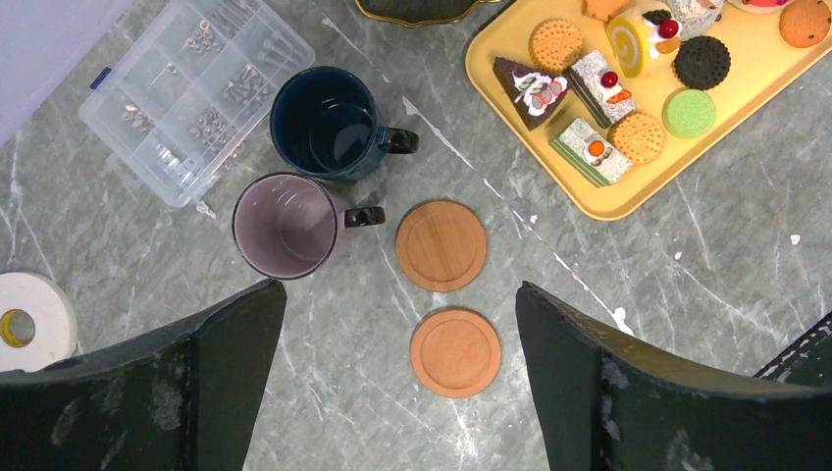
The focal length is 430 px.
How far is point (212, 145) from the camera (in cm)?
39.8
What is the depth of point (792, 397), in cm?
4.2
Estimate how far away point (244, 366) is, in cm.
11.6
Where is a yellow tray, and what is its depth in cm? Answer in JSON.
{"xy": [766, 63], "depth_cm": 39.0}
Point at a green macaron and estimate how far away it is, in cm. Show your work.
Position in the image: (689, 115)
Endpoints: (662, 114), (715, 114)
Apparent size = 715 - 662 = 53 px
Real size: about 4.8 cm
Depth = focal length * real size / apparent size = 430 * 4.8 / 53 = 38.9 cm
